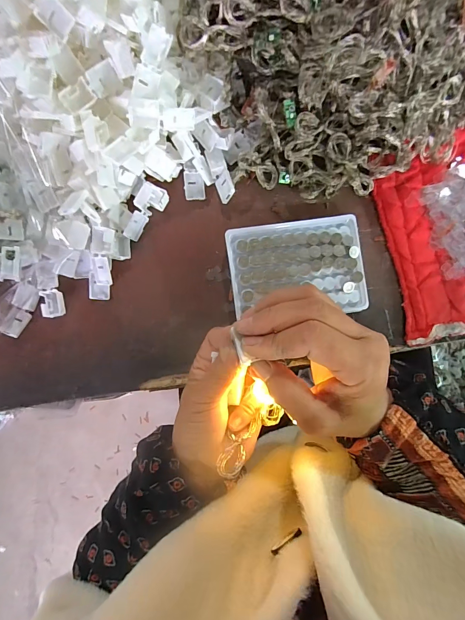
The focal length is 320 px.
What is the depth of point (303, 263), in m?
0.313
